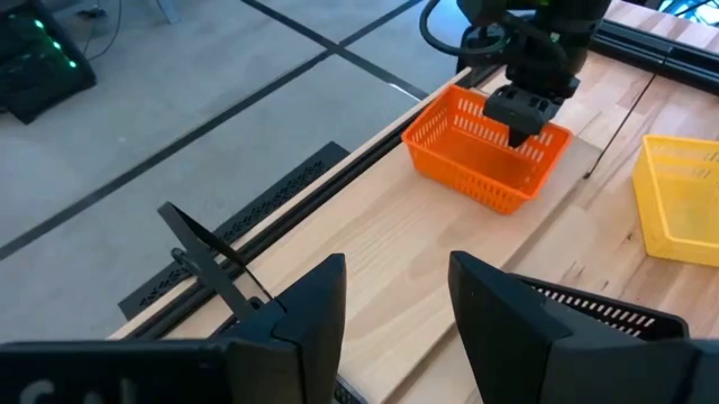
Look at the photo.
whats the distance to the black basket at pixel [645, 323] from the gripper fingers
Right now, the black basket at pixel [645, 323] is 35.6 centimeters from the gripper tips.

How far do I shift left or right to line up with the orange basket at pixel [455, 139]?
The side offset from the fingertips to the orange basket at pixel [455, 139] works out to 11.0 centimeters right.

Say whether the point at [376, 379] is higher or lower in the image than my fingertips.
In the image, the point at [376, 379] appears lower than the fingertips.

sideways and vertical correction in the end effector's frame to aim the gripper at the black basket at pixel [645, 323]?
To center the black basket at pixel [645, 323] on the tool axis, the gripper moves 25.5 centimeters right and 16.5 centimeters down.

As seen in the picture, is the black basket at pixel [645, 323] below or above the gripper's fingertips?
In the picture, the black basket at pixel [645, 323] is below the gripper's fingertips.

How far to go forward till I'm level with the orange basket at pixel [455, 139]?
For the fingertips to be even with the orange basket at pixel [455, 139], the arm must advance 38.2 centimeters.

